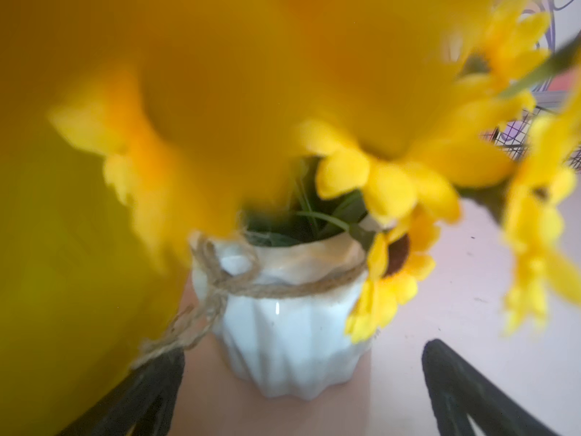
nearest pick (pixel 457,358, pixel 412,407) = pixel 457,358
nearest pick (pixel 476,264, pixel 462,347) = pixel 462,347
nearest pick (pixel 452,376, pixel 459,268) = pixel 452,376
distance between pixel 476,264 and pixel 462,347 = 7 cm
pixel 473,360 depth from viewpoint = 12 cm
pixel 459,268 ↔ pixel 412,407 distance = 10 cm
